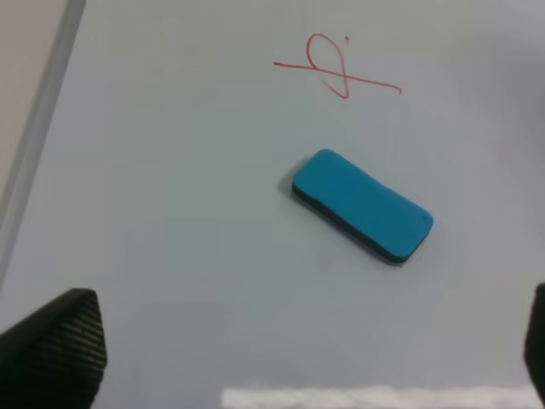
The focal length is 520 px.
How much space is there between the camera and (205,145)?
438 millimetres

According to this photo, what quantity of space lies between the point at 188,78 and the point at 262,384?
267 mm

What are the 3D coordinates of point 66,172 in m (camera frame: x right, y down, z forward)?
(-0.166, -0.023, 0.422)

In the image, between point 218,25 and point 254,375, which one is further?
point 218,25

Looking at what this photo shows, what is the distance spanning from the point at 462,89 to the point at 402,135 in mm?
78

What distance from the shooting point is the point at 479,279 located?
0.40 metres

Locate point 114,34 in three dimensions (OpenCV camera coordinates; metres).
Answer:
(-0.145, -0.154, 0.482)

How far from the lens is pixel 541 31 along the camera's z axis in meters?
0.51

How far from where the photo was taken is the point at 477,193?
42.9cm

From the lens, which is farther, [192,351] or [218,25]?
[218,25]

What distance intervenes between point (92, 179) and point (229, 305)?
0.501ft

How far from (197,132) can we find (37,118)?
0.13 metres

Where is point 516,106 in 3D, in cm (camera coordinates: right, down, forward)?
(21.8, -8.4, 46.6)

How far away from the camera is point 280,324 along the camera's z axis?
0.38m

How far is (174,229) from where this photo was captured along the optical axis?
0.41 metres

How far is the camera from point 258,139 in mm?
442

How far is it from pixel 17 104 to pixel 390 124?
320 millimetres

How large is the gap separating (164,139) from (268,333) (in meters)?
0.18

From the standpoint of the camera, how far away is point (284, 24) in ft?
1.63

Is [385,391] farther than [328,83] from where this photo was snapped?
No

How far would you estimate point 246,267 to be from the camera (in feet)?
1.29
